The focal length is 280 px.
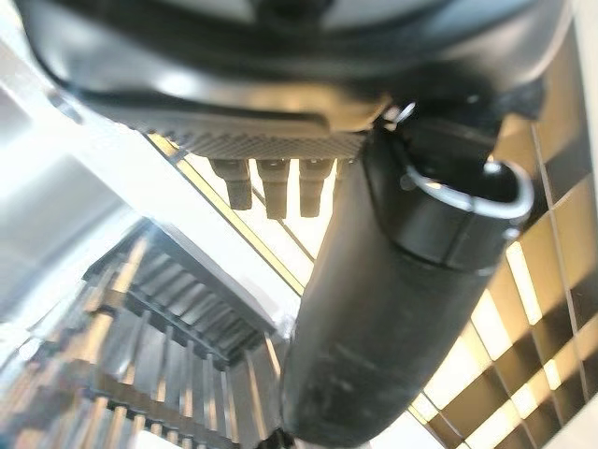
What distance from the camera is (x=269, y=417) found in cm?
28.2

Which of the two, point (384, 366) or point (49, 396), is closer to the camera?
point (384, 366)

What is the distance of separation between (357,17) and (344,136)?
0.090ft

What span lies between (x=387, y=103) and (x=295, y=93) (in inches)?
0.70

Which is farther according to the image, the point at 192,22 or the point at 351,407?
the point at 351,407

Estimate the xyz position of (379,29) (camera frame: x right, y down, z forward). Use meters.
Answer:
(0.010, -0.032, 0.043)

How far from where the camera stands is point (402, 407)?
0.223 ft

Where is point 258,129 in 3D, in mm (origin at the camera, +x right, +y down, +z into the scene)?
(-13, -25, 66)

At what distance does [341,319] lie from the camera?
0.203 ft

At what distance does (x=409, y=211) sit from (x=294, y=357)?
0.175ft

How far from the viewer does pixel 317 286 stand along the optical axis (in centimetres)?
6.8

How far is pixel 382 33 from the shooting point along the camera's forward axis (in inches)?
1.71

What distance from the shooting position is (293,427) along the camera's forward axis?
8.3 centimetres

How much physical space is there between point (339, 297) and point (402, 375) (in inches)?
0.84

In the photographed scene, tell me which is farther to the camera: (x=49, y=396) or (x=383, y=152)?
(x=49, y=396)

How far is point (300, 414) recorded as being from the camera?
0.079m

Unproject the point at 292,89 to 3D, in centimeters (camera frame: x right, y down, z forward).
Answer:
(-0.3, -2.7, 5.2)

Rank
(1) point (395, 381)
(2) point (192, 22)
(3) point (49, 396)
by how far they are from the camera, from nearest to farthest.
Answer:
(2) point (192, 22)
(1) point (395, 381)
(3) point (49, 396)

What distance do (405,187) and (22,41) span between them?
13.25 inches

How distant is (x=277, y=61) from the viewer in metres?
0.047

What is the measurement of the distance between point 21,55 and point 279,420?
38.4 centimetres

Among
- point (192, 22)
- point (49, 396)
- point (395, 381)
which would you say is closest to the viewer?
point (192, 22)

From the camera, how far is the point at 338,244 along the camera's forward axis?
6.1 centimetres
